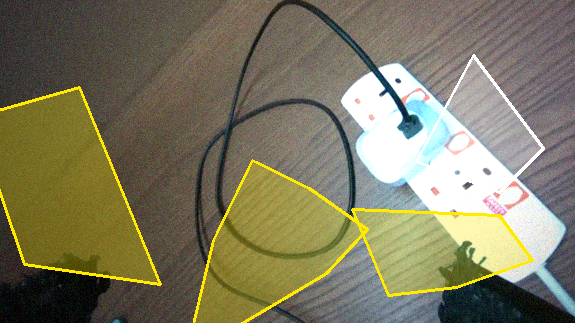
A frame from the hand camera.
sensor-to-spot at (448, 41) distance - 34 cm
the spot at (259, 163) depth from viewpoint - 42 cm
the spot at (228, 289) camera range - 38 cm
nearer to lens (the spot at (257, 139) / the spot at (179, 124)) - the spot at (257, 139)
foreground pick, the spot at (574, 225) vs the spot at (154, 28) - the spot at (574, 225)
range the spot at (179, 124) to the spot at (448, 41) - 34 cm
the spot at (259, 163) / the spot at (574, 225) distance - 29 cm
